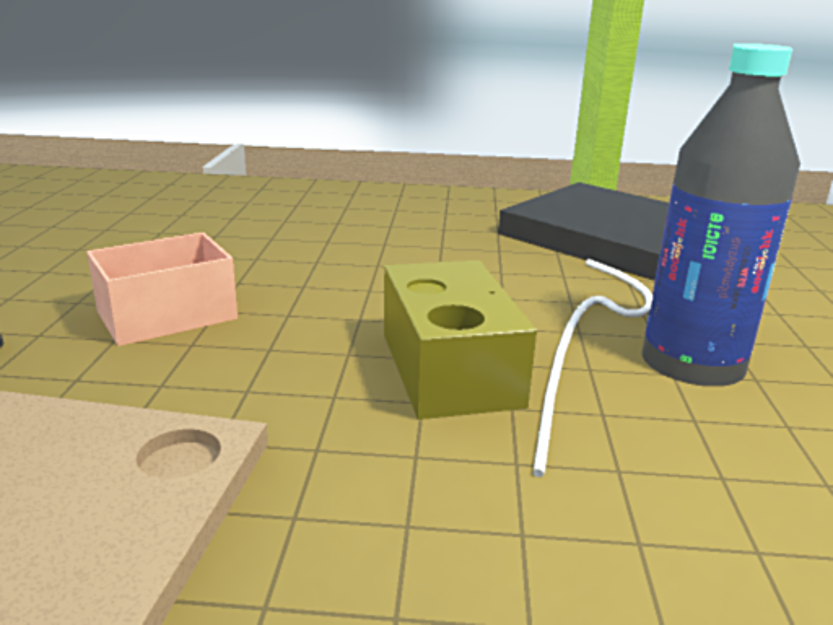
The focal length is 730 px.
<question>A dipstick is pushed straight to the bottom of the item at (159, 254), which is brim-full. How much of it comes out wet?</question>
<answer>Roughly 0.045 meters.</answer>
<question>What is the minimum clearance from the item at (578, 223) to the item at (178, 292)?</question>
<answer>Roughly 0.284 meters.</answer>
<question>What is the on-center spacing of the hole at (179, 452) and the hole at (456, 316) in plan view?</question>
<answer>Roughly 0.162 meters.</answer>
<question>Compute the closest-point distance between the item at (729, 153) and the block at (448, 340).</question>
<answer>Roughly 0.098 meters.</answer>
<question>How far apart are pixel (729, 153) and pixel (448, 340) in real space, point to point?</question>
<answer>Roughly 0.188 meters.</answer>
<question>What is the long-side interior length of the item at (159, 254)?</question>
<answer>Roughly 0.080 meters.</answer>
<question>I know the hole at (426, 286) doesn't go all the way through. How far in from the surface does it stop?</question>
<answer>Roughly 0.003 meters.</answer>
